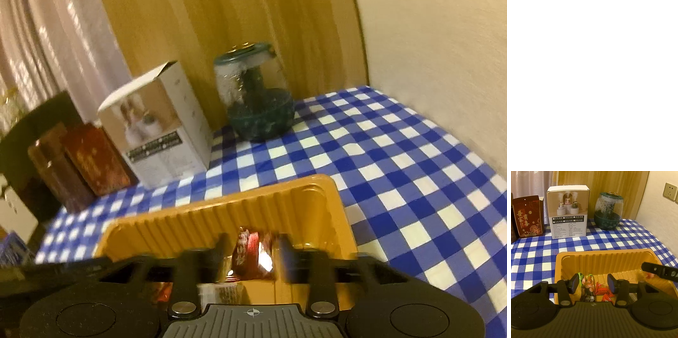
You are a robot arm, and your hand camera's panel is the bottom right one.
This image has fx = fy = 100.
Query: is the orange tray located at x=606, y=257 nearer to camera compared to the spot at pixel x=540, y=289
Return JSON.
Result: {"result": false}
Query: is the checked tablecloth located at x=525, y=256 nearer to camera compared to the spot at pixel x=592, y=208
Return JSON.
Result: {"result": true}
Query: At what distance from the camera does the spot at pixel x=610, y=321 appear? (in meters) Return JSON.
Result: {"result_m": 0.044}
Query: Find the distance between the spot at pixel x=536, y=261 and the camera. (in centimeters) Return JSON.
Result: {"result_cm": 25.0}
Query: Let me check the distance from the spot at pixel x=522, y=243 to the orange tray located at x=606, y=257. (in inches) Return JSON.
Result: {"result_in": 12.3}
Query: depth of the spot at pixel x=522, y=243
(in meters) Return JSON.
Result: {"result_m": 0.291}
